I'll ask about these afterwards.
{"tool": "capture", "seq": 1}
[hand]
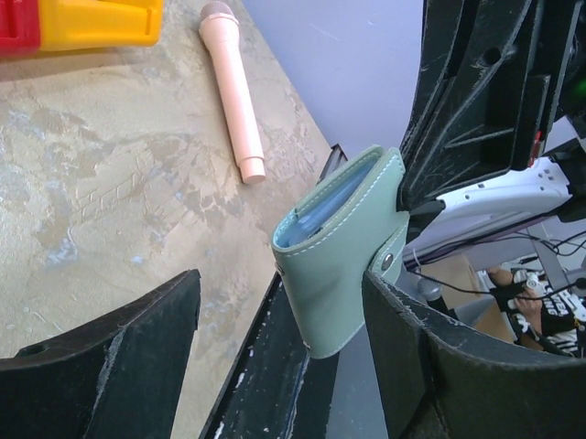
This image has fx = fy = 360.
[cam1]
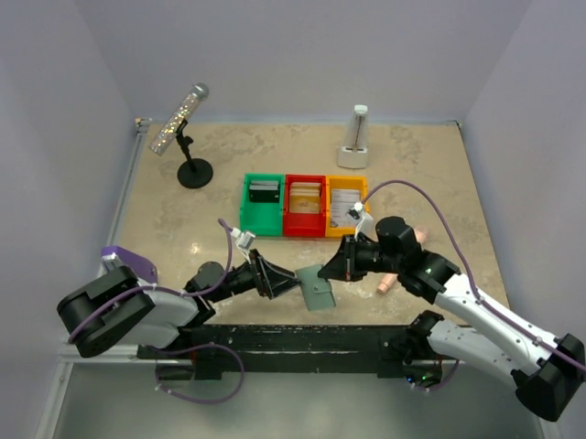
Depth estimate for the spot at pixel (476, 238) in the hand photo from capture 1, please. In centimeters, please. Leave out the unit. 73.3
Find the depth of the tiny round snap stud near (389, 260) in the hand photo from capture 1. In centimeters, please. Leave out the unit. 17.4
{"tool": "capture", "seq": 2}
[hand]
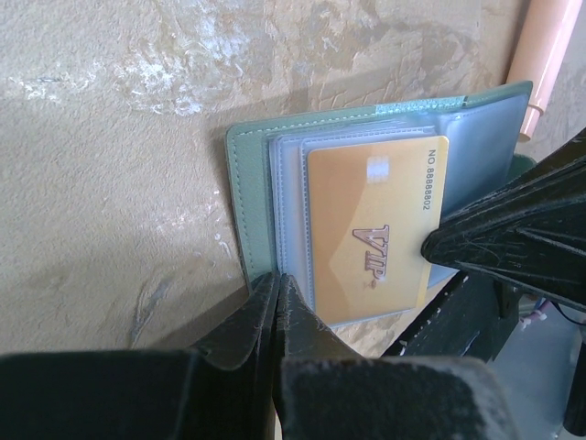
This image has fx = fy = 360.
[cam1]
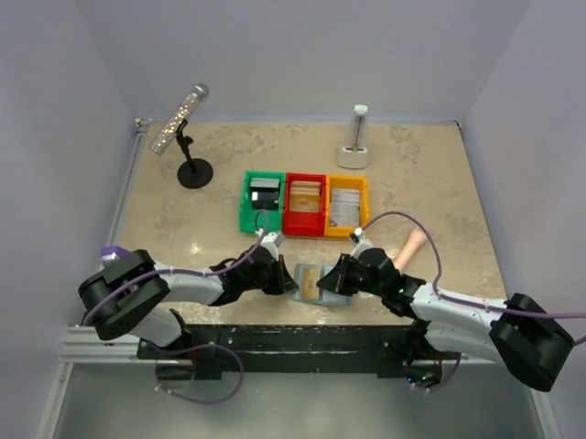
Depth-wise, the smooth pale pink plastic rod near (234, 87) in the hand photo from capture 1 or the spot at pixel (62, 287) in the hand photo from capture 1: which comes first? spot at pixel (62, 287) in the hand photo from capture 1
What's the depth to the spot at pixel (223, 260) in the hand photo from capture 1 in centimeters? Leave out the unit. 31.2
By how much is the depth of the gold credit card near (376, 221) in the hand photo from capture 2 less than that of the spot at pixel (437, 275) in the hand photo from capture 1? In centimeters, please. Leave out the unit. 67.4
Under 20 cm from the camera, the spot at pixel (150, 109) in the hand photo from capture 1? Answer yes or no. no
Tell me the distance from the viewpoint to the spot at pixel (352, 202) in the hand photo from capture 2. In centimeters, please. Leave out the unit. 13.7
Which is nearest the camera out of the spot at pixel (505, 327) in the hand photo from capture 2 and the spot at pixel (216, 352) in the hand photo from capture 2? spot at pixel (216, 352) in the hand photo from capture 2
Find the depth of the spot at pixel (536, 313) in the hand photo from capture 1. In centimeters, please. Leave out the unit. 139.0
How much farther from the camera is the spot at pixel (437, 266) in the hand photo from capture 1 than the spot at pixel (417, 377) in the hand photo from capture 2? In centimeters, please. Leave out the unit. 79.2
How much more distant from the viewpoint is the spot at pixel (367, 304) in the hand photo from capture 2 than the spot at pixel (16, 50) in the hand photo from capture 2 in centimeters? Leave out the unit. 7.6
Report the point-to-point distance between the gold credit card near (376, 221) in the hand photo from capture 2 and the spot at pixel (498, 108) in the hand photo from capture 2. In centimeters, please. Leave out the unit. 7.7
